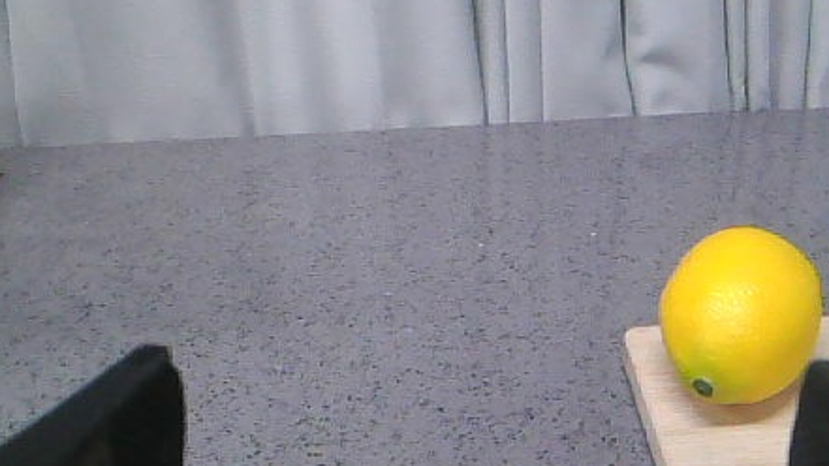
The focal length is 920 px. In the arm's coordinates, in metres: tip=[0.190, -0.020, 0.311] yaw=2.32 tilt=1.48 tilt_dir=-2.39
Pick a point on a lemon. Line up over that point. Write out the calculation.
Lemon: at (743, 312)
Spot straight below the gripper: below the image
Offset right in the image ≈ 0.106 m
Offset up in the image ≈ 0.222 m
Image right, in the arm's axes = (cos(yaw), sin(yaw)) = (cos(2.32), sin(2.32)) = (-0.681, 0.732)
Image up, in the arm's axes = (-sin(yaw), cos(yaw)) = (-0.732, -0.681)
Move = offset right · image right + offset up · image up = 0.106 · (-0.681, 0.732) + 0.222 · (-0.732, -0.681) = (-0.235, -0.074) m
New position = tip + move = (0.190, -0.020) + (-0.235, -0.074) = (-0.045, -0.094) m
Length of the move = √((-0.235)² + (-0.074)²) = 0.246 m
Already lined up (within 0.02 m)? 0.246 ≥ 0.02, so no
